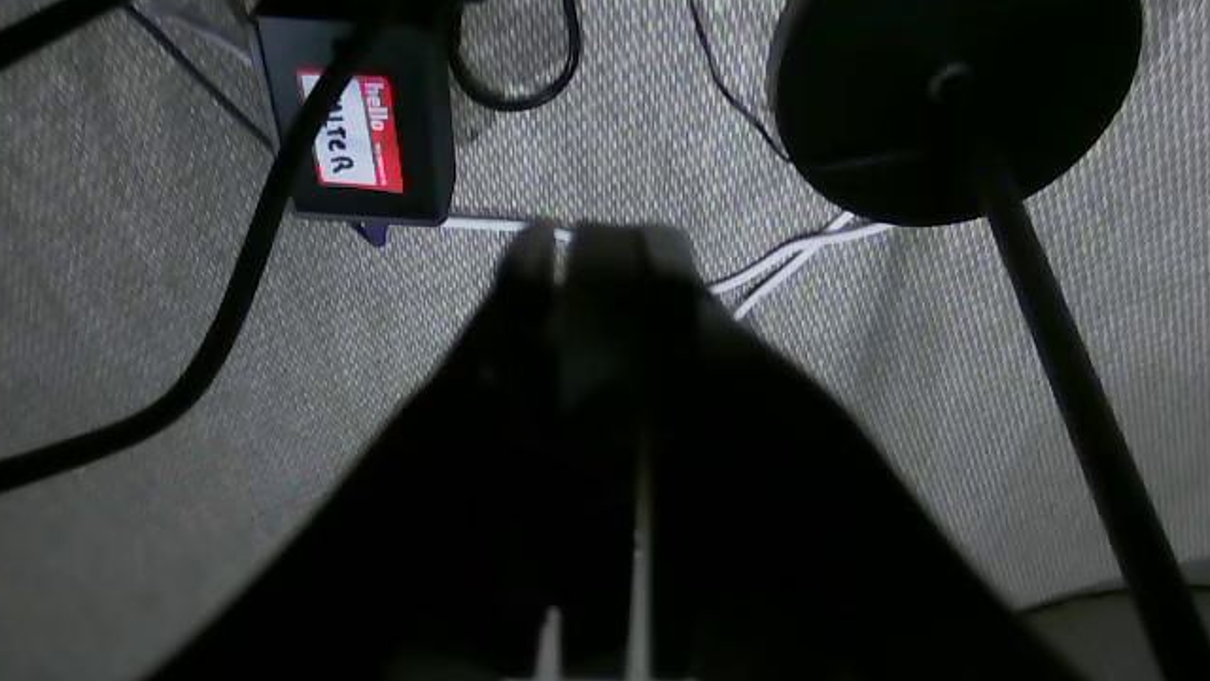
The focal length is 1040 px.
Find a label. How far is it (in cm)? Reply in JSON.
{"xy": [358, 163], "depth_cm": 60.6}
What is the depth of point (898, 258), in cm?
76.7
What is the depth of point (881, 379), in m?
0.867
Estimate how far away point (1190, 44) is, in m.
0.637
